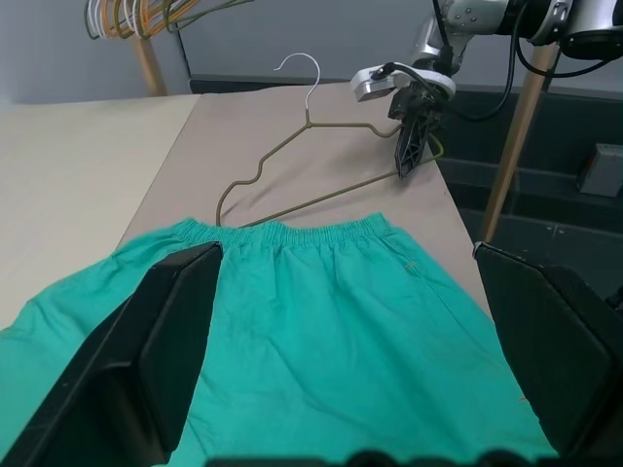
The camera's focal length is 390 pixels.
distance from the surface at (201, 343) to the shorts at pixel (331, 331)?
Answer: Straight line: 9.3 inches.
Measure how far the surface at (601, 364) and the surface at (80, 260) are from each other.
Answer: Estimated: 18.4 inches.
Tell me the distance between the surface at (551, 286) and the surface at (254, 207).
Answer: Roughly 16.1 inches.
